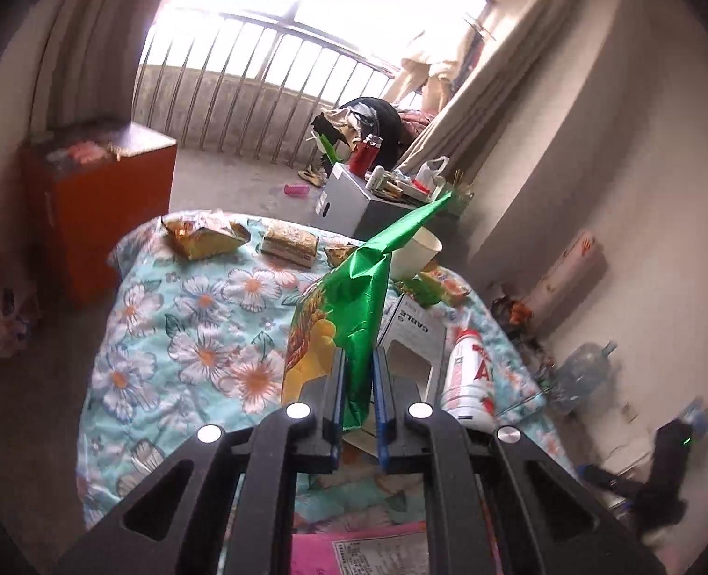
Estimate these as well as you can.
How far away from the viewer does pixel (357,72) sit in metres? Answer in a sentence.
The depth is 1.77 meters.

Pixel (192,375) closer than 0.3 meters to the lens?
yep

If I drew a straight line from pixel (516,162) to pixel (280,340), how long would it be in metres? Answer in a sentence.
My estimate is 1.44 meters.

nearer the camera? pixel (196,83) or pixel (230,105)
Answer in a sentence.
Pixel (196,83) is closest.

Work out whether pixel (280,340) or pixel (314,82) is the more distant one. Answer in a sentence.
The farther one is pixel (314,82).

